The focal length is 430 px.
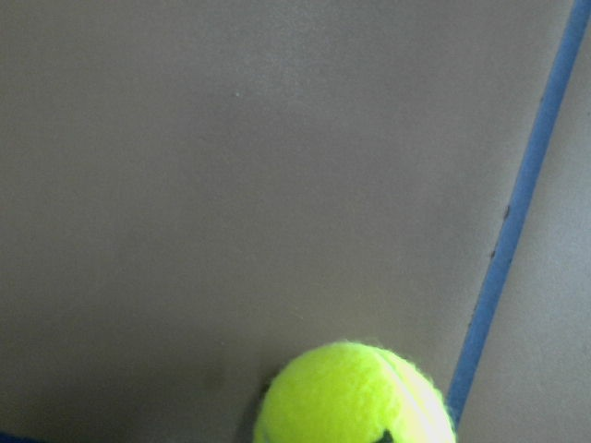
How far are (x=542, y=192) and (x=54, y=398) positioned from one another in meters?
0.229

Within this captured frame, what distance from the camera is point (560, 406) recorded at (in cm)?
20.6

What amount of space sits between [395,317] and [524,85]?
12.3 cm

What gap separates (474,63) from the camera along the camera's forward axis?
0.632ft

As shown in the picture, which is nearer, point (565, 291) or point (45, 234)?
point (45, 234)

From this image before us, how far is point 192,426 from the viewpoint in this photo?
0.176 meters

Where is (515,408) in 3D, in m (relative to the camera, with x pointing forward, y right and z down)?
(0.201, 0.104, 0.089)

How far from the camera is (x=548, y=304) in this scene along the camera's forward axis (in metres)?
0.203

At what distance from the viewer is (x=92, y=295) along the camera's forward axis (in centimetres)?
16.8

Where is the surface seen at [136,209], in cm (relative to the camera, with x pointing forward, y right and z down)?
(17.0, -6.4, -0.4)

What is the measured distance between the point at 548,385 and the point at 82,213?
0.223 metres

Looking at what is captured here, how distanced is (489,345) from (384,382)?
9.0 cm

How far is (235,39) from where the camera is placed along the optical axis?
0.174 metres

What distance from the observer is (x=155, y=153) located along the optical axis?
0.170 metres

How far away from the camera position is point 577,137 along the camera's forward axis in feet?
0.666

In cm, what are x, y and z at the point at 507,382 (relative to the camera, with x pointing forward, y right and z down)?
(20.0, 9.9, 7.6)

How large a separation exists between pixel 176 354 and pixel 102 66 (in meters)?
0.118

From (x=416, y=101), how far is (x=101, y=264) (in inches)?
5.87

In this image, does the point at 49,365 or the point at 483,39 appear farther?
the point at 483,39

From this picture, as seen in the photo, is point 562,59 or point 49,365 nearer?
point 49,365

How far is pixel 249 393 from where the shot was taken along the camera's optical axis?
0.589 ft
